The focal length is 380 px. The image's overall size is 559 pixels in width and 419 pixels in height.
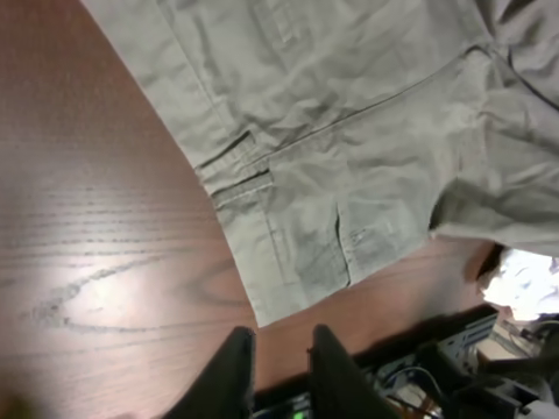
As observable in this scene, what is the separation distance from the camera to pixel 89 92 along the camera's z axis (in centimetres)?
22.8

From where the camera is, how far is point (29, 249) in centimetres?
24.6

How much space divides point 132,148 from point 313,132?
149mm

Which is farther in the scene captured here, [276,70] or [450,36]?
[450,36]

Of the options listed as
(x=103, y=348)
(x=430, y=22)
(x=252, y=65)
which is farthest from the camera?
(x=430, y=22)

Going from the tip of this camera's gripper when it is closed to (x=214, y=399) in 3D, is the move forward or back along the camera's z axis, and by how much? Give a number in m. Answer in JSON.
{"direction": "back", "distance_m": 0.035}

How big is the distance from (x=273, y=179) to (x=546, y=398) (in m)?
0.427

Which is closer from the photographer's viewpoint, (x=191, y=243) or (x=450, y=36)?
(x=191, y=243)

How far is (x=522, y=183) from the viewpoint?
0.438m

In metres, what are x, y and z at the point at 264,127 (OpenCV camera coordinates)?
(-0.012, -0.065, 0.301)

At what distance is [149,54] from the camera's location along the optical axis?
0.780 feet

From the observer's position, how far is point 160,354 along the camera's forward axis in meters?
0.337

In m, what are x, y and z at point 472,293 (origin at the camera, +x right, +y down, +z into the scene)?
(0.314, 0.138, 0.617)

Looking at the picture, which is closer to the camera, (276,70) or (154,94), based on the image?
(154,94)

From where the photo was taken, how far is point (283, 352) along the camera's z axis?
426mm

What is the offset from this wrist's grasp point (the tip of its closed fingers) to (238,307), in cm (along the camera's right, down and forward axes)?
(-3.7, 6.1, 26.8)

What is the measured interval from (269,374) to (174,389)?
0.113 m

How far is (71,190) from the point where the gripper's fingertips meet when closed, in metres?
0.207

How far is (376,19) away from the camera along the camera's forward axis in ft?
1.032

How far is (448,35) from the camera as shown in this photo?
358 millimetres

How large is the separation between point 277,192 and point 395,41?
0.169m

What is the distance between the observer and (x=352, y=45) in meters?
0.313

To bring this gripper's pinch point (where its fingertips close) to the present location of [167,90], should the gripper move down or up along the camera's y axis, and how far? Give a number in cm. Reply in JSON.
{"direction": "up", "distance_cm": 11.4}

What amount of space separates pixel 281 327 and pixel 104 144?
0.262 m

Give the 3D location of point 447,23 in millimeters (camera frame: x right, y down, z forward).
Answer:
(156, -172, 351)

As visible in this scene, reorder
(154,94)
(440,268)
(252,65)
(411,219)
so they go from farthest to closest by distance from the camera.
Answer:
(440,268), (411,219), (252,65), (154,94)

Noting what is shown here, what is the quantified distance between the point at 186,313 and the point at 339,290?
0.181m
